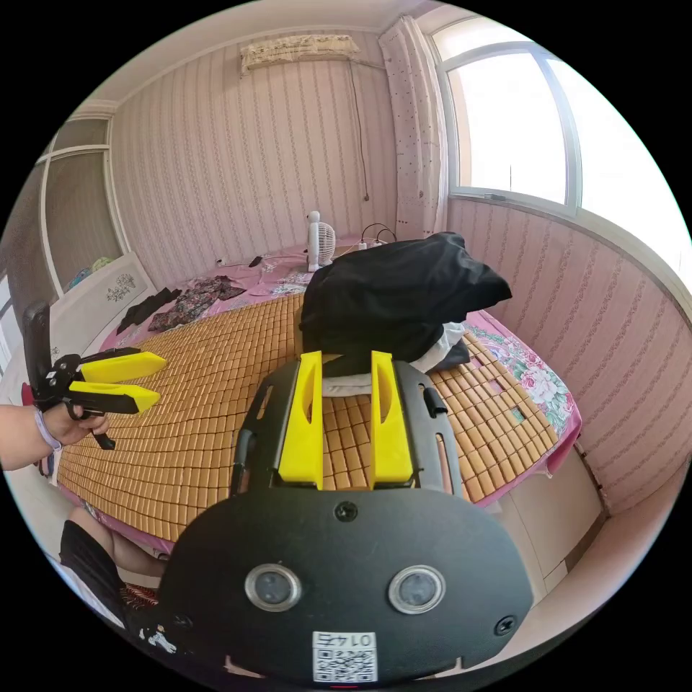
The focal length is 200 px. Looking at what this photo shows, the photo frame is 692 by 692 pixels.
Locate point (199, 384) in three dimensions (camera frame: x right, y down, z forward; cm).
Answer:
(-41.7, 9.2, 47.6)

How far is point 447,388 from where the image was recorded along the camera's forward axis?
397 millimetres

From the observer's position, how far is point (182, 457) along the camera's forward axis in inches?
12.24

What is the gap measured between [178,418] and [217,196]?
5.943 ft

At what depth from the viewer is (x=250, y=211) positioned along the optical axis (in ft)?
4.492

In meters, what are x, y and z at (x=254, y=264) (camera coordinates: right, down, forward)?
(-0.683, -0.644, 1.313)

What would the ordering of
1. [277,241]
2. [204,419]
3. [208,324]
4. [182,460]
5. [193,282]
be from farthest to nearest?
1. [277,241]
2. [193,282]
3. [208,324]
4. [204,419]
5. [182,460]

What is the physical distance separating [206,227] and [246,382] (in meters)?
1.739

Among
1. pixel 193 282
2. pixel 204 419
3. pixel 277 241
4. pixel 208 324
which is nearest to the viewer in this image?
pixel 204 419

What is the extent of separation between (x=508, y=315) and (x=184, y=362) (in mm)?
1612

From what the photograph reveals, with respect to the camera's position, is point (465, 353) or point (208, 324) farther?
point (208, 324)

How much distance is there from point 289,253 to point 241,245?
1.759ft

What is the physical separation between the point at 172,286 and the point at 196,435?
1.781 meters

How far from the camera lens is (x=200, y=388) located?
461 mm

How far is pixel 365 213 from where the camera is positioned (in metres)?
1.639

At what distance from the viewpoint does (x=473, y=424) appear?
32.9cm

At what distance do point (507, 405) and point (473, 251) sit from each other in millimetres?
1217

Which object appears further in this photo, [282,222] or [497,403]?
[282,222]

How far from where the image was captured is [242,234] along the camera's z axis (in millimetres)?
1464

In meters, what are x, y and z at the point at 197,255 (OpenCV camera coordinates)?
(-1.359, -0.877, 1.418)

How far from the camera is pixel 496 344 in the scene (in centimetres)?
50.1

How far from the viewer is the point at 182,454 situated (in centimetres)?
31.6

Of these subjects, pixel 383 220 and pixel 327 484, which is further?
pixel 383 220
